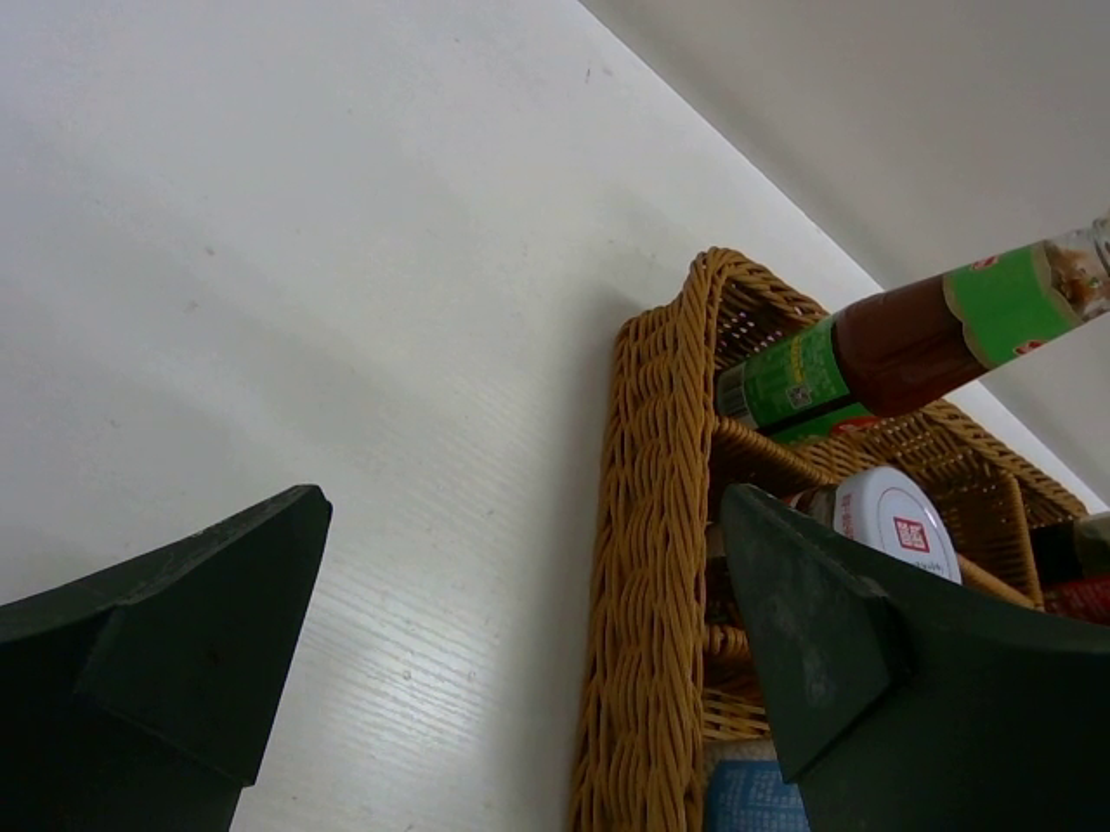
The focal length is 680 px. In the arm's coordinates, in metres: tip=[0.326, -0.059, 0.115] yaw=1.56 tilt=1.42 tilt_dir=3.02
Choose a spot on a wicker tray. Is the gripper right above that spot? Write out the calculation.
Wicker tray: at (672, 685)
Spot straight below the gripper: (350, 598)
Error right in the image ≈ 0.088 m
Error up in the image ≈ -0.027 m
Image right, in the arm's axes = (cos(yaw), sin(yaw)) = (cos(1.56), sin(1.56)) = (0.011, 1.000)
Image up, in the arm's axes = (-sin(yaw), cos(yaw)) = (-1.000, 0.011)
Move = error right × image right + error up × image up = 0.088 × (0.011, 1.000) + (-0.027) × (-1.000, 0.011) = (0.028, 0.088) m
Goal = tip + move = (0.326, -0.059) + (0.028, 0.088) = (0.354, 0.029) m
Distance to move = √(0.028² + 0.088²) = 0.092 m
Lined up (within 0.02 m)? 0.092 ≥ 0.02, so no
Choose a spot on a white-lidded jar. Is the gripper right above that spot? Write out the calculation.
White-lidded jar: at (880, 510)
Spot straight below the gripper: (350, 598)
Error right in the image ≈ 0.146 m
Error up in the image ≈ 0.030 m
Image right, in the arm's axes = (cos(yaw), sin(yaw)) = (cos(1.56), sin(1.56)) = (0.011, 1.000)
Image up, in the arm's axes = (-sin(yaw), cos(yaw)) = (-1.000, 0.011)
Move = error right × image right + error up × image up = 0.146 × (0.011, 1.000) + 0.030 × (-1.000, 0.011) = (-0.028, 0.146) m
Goal = tip + move = (0.326, -0.059) + (-0.028, 0.146) = (0.298, 0.087) m
Distance to move = √((-0.028)² + 0.146²) = 0.149 m
Lined up (within 0.02 m)? 0.149 ≥ 0.02, so no
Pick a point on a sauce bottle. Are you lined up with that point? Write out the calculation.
Sauce bottle: at (907, 345)
Spot straight below the gripper: (350, 598)
Error right in the image ≈ 0.164 m
Error up in the image ≈ 0.096 m
Image right, in the arm's axes = (cos(yaw), sin(yaw)) = (cos(1.56), sin(1.56)) = (0.011, 1.000)
Image up, in the arm's axes = (-sin(yaw), cos(yaw)) = (-1.000, 0.011)
Move = error right × image right + error up × image up = 0.164 × (0.011, 1.000) + 0.096 × (-1.000, 0.011) = (-0.094, 0.165) m
Goal = tip + move = (0.326, -0.059) + (-0.094, 0.165) = (0.232, 0.106) m
Distance to move = √((-0.094)² + 0.165²) = 0.190 m
Lined up (within 0.02 m)? 0.190 ≥ 0.02, so no
